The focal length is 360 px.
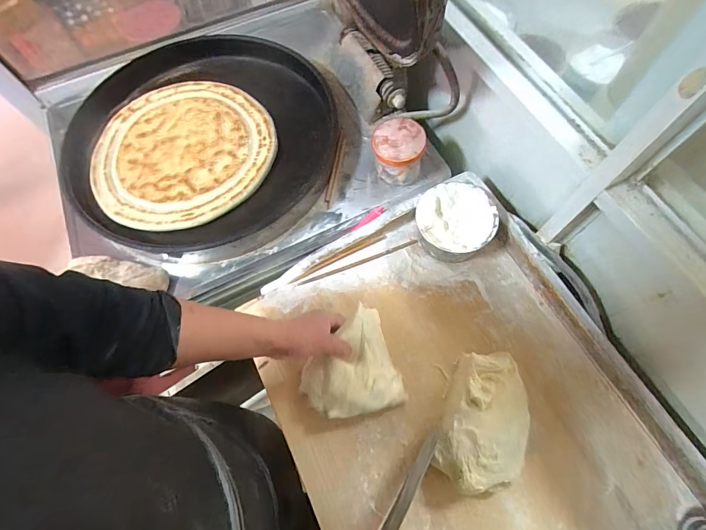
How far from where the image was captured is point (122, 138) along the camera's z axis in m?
0.767

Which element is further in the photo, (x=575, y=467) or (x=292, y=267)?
(x=292, y=267)

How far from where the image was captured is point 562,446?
0.532 m

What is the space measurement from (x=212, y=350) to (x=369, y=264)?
0.313 m

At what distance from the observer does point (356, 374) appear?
1.693 feet

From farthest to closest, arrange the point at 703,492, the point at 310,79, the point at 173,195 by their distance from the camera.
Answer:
the point at 310,79 → the point at 173,195 → the point at 703,492

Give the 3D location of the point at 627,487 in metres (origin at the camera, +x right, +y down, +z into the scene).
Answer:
(0.388, 0.315, 0.507)

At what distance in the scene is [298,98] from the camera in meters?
0.837

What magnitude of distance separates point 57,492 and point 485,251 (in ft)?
2.062

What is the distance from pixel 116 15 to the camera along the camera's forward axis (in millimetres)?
2007

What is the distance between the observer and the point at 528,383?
565 millimetres

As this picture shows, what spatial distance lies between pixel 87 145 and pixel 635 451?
1152 millimetres

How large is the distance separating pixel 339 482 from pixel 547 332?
0.406m

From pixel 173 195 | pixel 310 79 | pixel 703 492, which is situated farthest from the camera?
pixel 310 79

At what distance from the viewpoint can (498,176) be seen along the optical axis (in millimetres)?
687

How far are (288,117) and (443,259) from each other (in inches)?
19.78

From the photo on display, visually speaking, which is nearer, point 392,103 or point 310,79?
point 392,103

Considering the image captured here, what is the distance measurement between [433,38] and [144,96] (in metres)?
0.681

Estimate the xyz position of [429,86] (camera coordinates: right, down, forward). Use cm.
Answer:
(15.8, -36.7, 73.9)

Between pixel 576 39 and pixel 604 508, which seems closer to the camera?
pixel 604 508

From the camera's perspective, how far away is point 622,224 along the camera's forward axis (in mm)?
458

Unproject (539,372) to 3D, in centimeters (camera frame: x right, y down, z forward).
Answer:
(29.6, 17.1, 57.0)

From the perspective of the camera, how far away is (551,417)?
1.791ft
